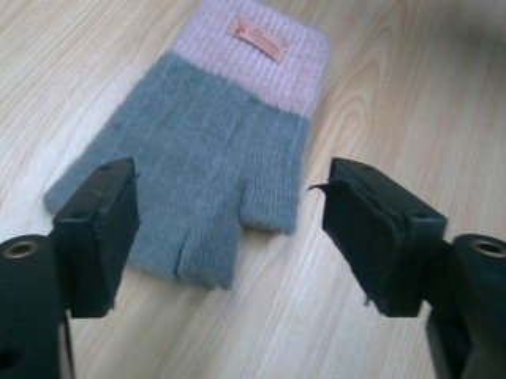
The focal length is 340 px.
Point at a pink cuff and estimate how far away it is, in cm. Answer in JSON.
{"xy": [283, 81], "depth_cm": 17.9}
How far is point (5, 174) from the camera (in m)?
0.17
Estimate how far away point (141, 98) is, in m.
0.17
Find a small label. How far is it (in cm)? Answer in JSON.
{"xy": [244, 30], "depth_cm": 17.7}
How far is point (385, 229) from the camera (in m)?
0.08
